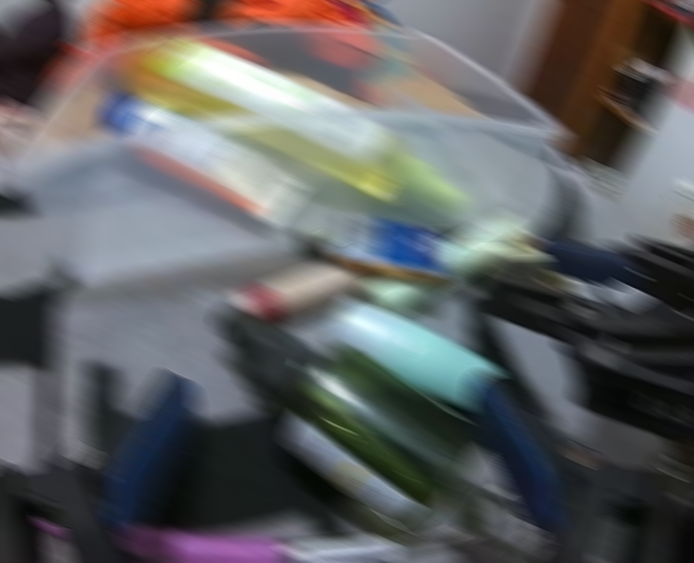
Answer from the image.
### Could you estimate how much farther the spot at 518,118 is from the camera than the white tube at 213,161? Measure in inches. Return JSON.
{"estimate_in": 2.3}

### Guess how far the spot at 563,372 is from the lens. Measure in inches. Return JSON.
{"estimate_in": 6.4}

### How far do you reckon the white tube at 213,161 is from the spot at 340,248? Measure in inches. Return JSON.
{"estimate_in": 2.5}

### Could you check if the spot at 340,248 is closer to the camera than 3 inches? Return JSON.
{"estimate": false}

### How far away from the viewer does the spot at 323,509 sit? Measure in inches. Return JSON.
{"estimate_in": 4.3}

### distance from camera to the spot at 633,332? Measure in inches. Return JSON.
{"estimate_in": 3.7}

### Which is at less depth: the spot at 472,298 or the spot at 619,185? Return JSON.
{"estimate": "spot at 472,298"}

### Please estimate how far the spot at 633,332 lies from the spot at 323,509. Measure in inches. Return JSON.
{"estimate_in": 4.8}

